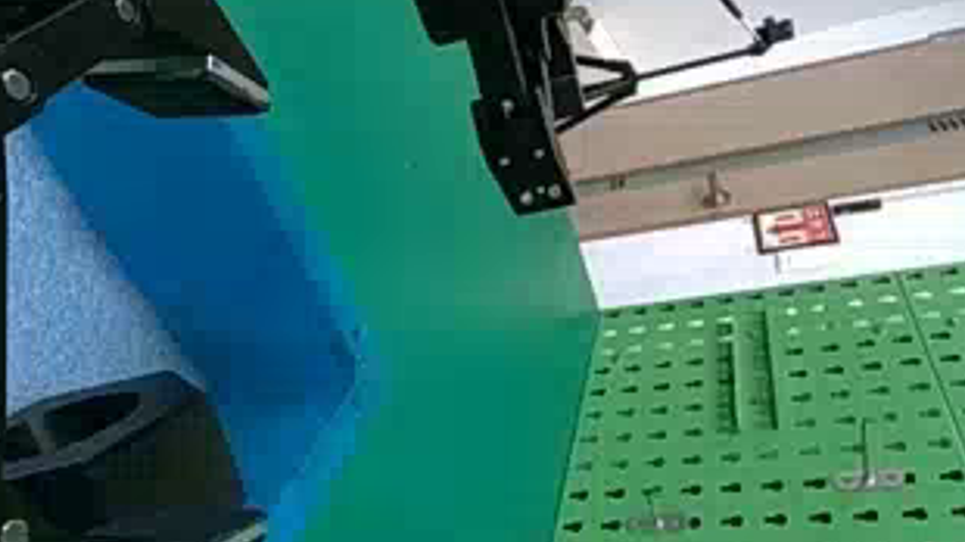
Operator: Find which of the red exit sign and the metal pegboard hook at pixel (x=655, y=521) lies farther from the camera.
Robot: the red exit sign
